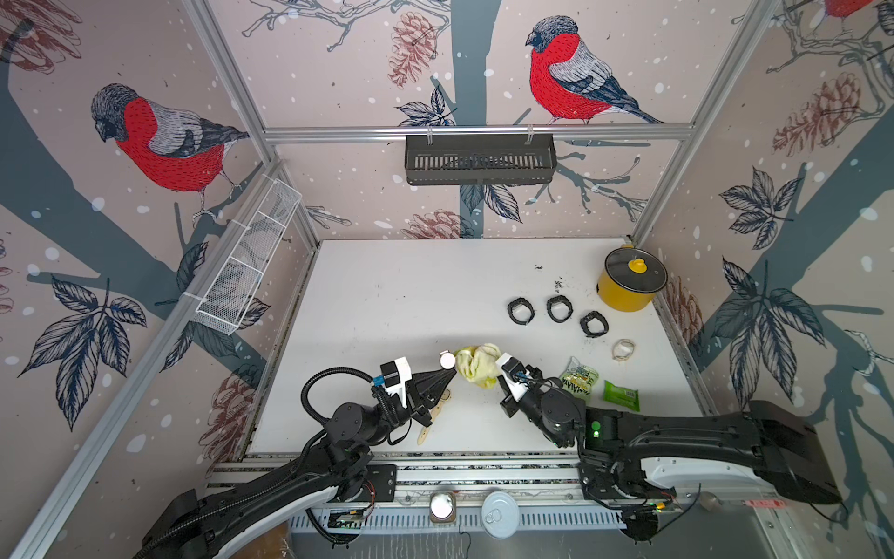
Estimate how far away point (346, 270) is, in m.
1.160
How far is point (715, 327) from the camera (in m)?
0.875
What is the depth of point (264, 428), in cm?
83.0
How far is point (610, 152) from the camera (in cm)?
102.1
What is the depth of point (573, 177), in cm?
108.8
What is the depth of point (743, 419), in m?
0.472
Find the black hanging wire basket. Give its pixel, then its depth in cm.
(470, 159), 107.9 cm
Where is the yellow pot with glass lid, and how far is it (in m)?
(630, 278), 0.983 m
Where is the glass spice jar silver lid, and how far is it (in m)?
(442, 502), 0.637 m
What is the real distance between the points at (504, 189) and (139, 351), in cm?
97.9
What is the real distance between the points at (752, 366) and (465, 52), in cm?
99.3
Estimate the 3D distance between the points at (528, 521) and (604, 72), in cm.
105.9
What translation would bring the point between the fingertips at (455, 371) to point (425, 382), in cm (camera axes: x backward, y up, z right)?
2.5, -1.4, -5.5
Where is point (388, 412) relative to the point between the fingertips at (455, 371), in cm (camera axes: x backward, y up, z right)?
3.6, -6.5, -12.1
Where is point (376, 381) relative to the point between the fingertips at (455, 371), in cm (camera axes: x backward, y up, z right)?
8.3, 0.8, -13.1
